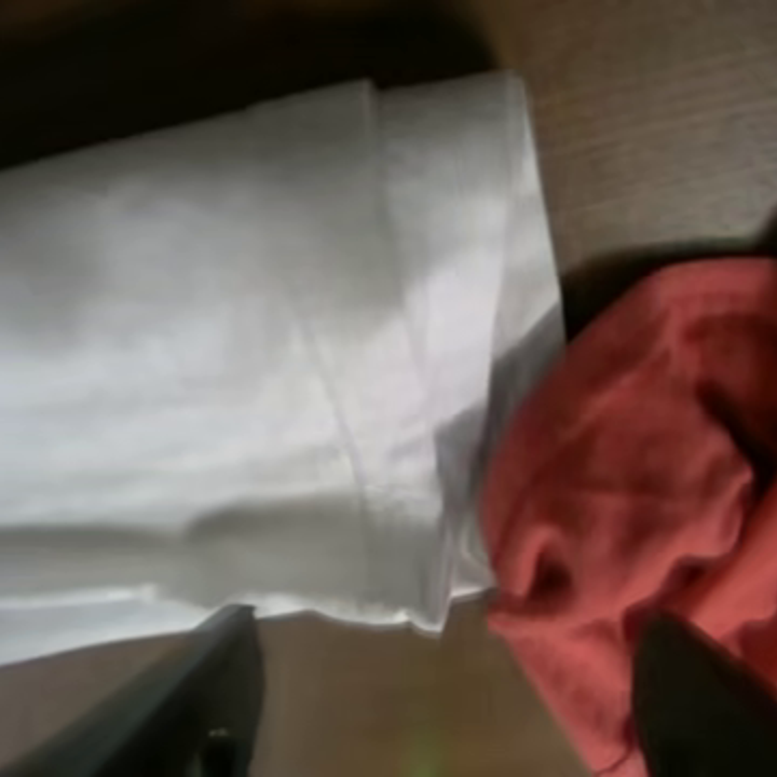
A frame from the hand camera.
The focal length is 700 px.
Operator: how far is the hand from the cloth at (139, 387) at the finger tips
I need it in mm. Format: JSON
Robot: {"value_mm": 78}
